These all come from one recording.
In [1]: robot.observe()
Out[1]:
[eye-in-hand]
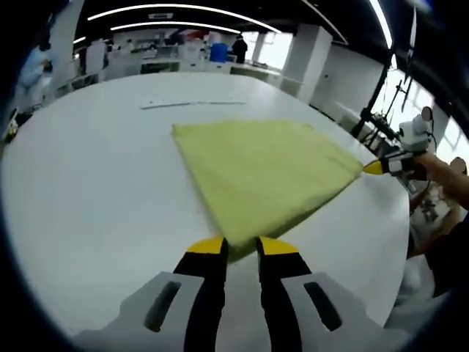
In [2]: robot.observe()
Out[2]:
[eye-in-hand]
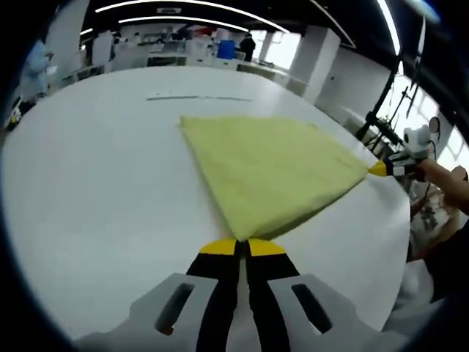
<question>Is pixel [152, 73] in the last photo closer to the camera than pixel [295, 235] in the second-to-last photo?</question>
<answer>nope</answer>
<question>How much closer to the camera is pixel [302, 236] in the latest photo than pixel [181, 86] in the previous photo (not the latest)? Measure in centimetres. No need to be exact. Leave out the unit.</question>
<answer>31</answer>
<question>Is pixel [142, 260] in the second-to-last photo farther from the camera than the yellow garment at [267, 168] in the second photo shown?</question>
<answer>nope</answer>
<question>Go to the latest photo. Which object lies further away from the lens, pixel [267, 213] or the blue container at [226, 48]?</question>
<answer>blue container at [226, 48]</answer>
